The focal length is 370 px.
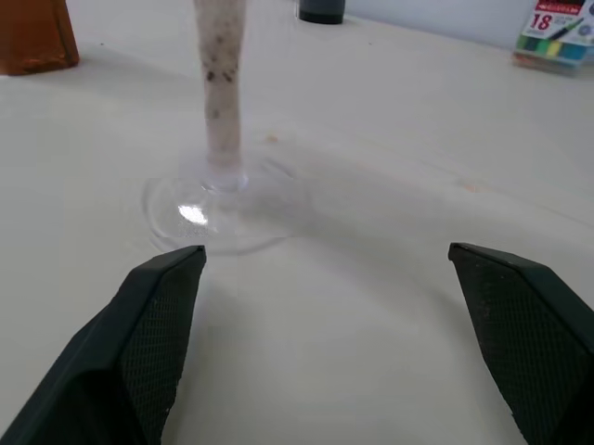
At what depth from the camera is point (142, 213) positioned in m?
0.145

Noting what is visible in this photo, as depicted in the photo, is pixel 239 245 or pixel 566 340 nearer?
pixel 566 340

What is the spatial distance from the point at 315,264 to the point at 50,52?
0.255 meters

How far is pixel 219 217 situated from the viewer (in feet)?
0.483

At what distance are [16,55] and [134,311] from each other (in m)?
0.270

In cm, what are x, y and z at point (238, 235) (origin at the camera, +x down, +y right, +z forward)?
(0.5, -2.1, 14.1)

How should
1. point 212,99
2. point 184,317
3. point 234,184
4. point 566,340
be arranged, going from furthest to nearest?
point 234,184, point 212,99, point 184,317, point 566,340

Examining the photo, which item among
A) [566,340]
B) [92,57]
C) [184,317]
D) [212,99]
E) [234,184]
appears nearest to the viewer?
[566,340]

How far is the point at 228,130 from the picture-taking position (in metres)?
0.133

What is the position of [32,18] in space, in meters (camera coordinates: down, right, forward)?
(-0.135, -0.171, 0.238)

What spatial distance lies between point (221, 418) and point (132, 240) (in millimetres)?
76

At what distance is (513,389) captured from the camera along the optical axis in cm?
7.3

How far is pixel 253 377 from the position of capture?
0.095 meters

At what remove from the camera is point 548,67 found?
1.262 ft

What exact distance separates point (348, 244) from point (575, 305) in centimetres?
8.2

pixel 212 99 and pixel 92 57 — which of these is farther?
pixel 92 57

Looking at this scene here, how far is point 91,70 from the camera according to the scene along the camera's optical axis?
0.268m

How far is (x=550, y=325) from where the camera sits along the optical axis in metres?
0.064

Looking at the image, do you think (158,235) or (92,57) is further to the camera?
(92,57)

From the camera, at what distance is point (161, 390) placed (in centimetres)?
6.9

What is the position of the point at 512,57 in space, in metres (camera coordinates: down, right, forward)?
(-0.183, 0.244, 0.398)
